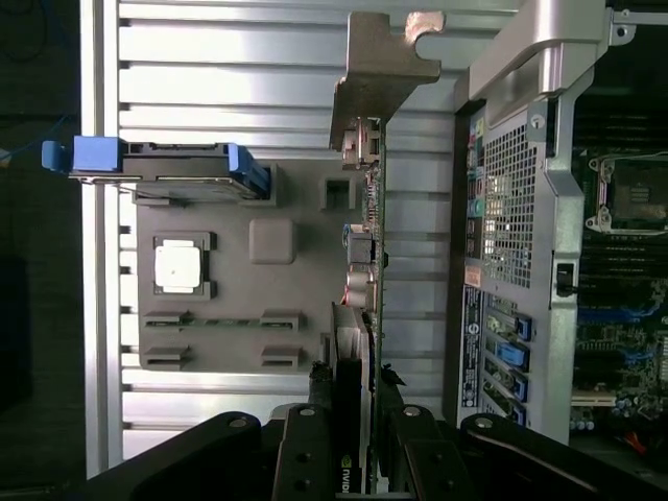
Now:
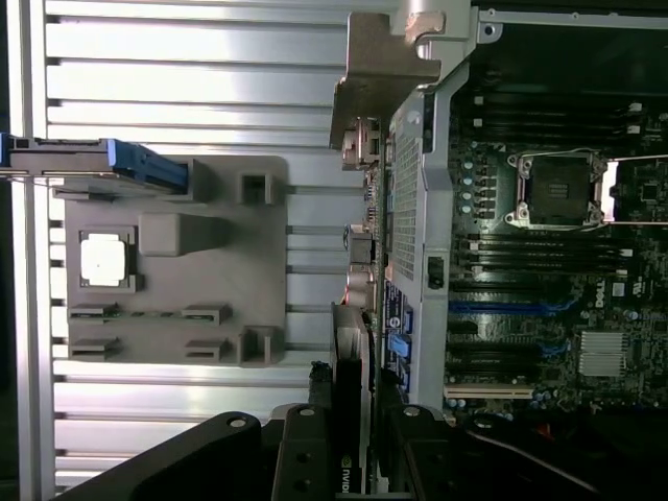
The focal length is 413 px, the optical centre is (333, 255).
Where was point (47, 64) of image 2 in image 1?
[119, 67]
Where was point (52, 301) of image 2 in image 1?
[121, 308]
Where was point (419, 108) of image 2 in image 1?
[542, 111]
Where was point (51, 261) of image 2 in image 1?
[121, 268]
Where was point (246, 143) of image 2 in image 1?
[321, 147]
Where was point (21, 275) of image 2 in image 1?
[90, 282]
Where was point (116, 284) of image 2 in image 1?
[190, 291]
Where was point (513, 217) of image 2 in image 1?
[593, 222]
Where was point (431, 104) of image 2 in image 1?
[552, 109]
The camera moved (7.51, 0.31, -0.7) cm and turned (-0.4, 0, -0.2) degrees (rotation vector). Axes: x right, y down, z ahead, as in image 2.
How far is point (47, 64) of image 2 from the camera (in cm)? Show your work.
Match in image 1: (119, 67)
Lens distortion: small
With the camera's turn undone = (119, 67) rotated by (0.4, 0, 0.2) degrees = (119, 63)
Disparity in x = 119 - 47 = 72 px
Pixels from centre = 119 - 333 = -214 px
Depth = (focal length × move right - pixels from centre × move ahead) / disparity = (413 × 7.51 - (-214) × (-0.7)) / 72 = (3101.63 - 149.8) / 72 = 2951.83 / 72 = 41.0 cm
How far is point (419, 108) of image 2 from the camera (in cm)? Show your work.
Match in image 1: (542, 111)
Lens distortion: small
With the camera's turn undone = (542, 111) rotated by (0.4, 0, 0.2) degrees = (543, 108)
Disparity in x = 543 - 419 = 124 px
Pixels from centre = 543 - 333 = 210 px
Depth = (focal length × move right - pixels from centre × move ahead) / disparity = (413 × 7.51 - 210 × (-0.7)) / 124 = (3101.63 - (-147)) / 124 = 3248.63 / 124 = 26.2 cm
